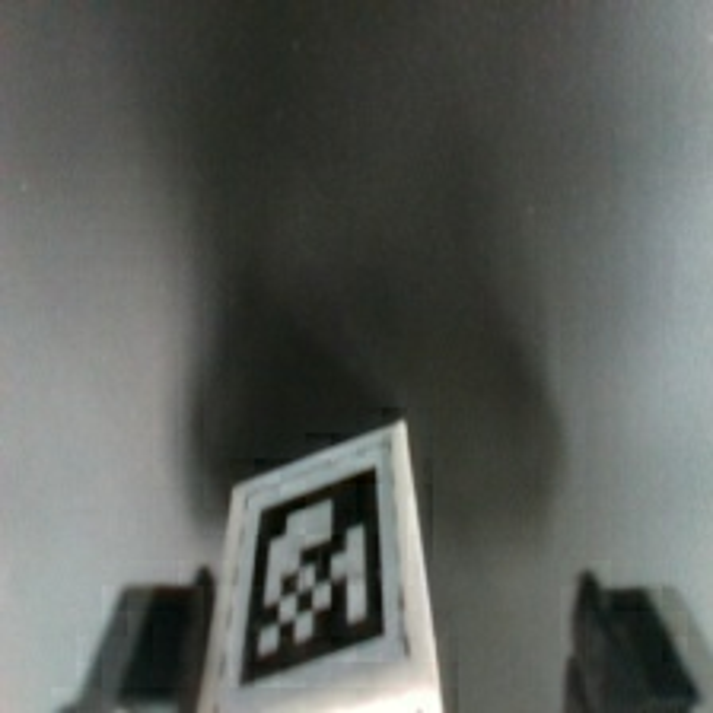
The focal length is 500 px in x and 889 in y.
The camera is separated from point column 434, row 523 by 0.092 m.
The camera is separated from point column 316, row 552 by 0.074 m.
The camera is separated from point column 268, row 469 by 0.087 m.
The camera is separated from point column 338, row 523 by 0.076 m.
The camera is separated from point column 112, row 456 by 0.085 m.
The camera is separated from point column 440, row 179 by 0.074 m.
